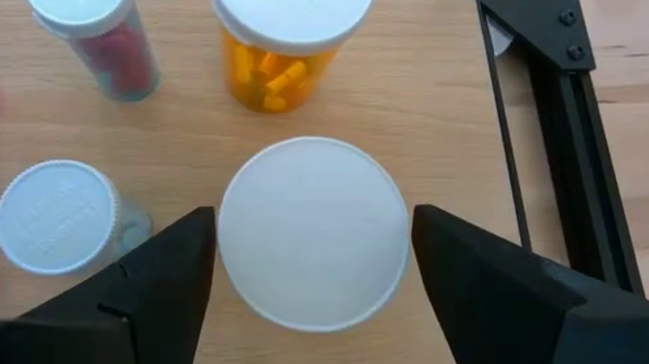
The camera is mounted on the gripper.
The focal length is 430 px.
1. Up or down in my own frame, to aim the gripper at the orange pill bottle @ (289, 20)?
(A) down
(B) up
(B)
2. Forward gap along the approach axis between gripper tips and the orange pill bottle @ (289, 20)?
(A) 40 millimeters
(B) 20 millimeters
(B)
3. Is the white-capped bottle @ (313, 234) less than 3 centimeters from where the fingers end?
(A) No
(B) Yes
(B)
